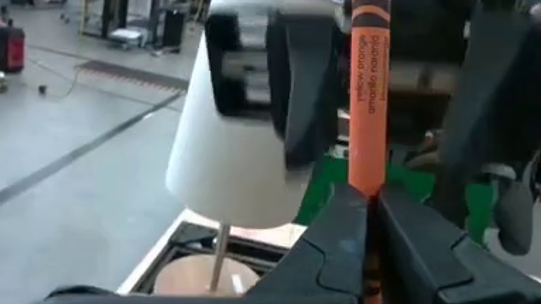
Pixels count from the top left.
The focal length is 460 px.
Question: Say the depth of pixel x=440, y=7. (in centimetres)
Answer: 18.4 centimetres, roughly.

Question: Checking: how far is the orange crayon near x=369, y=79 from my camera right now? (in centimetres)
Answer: Its depth is about 9.8 centimetres.

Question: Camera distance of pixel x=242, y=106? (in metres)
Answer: Its depth is about 0.232 metres.

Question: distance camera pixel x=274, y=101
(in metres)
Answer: Its depth is about 0.202 metres.

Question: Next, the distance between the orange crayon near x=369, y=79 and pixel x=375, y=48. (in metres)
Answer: Around 0.007 metres, point to point.

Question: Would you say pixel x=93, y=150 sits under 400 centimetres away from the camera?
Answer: Yes

